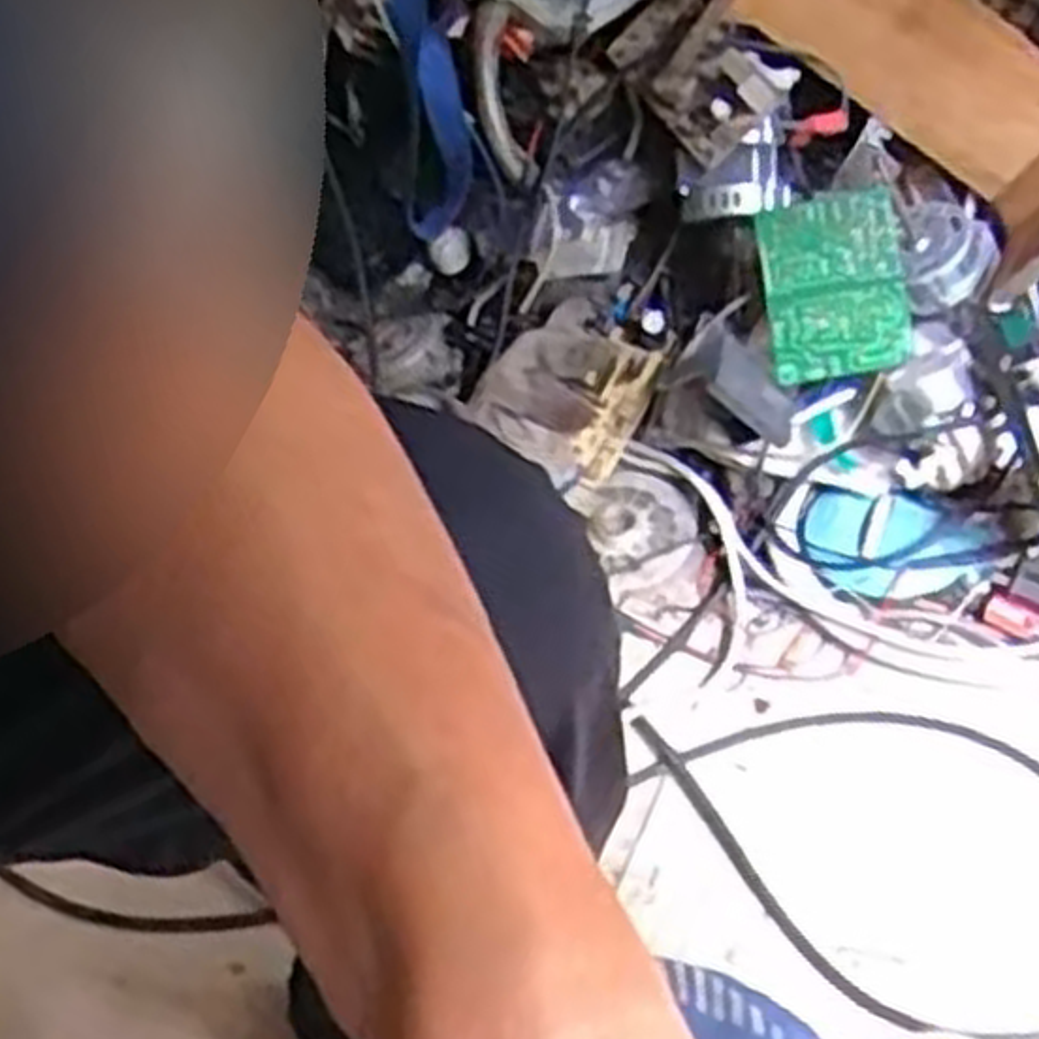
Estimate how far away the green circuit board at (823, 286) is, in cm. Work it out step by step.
Opposite edges: (826, 191), (849, 379)
Real size: about 12.9 cm
Size in the image = sqrt((849 - 826)^2 + (379 - 191)^2) = 189 px
Focal length: about 1400 px
Distance = focal length * real size / size in the image = 1400 * 12.9 / 189 = 95.6 cm
